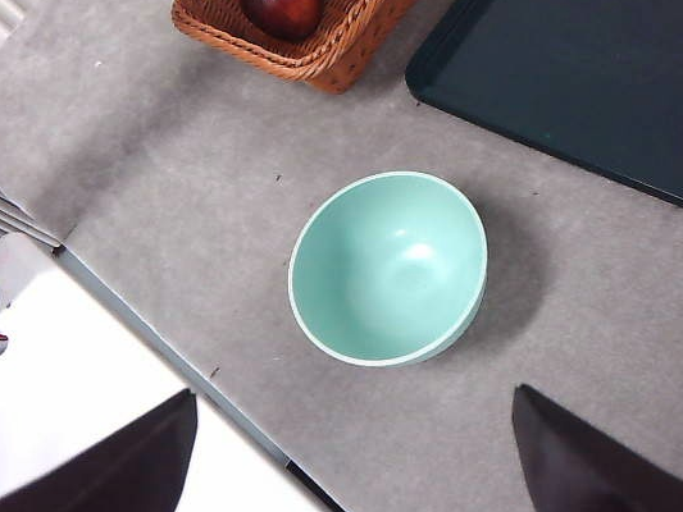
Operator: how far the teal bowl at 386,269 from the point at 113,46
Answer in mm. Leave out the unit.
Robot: 430
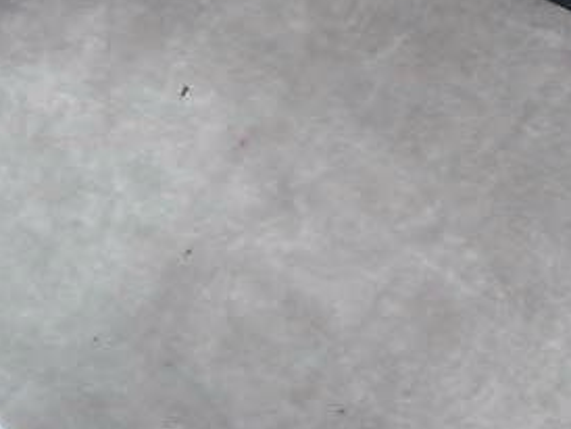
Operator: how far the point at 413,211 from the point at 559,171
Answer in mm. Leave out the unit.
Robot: 53
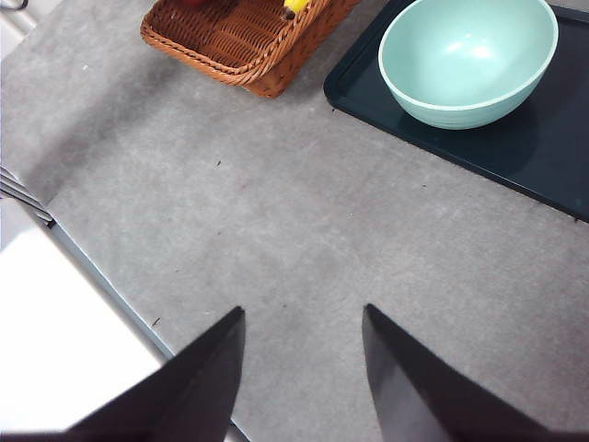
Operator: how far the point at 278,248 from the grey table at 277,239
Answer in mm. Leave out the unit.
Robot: 8
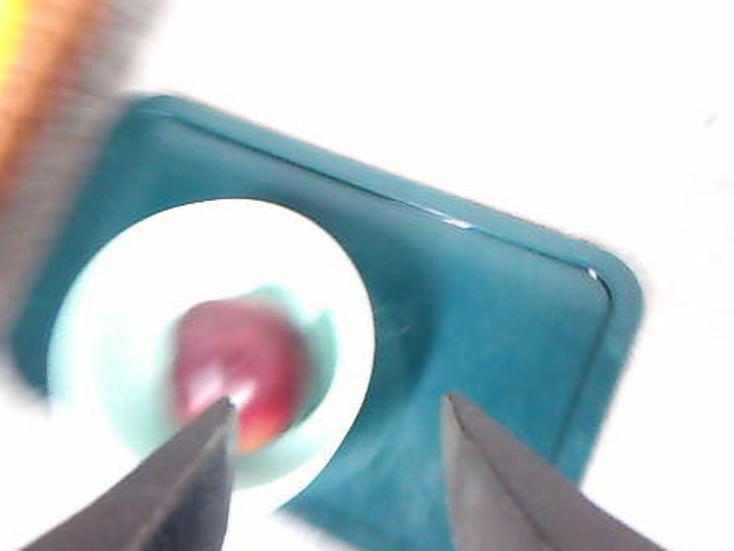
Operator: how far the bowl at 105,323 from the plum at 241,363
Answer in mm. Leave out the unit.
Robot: 65
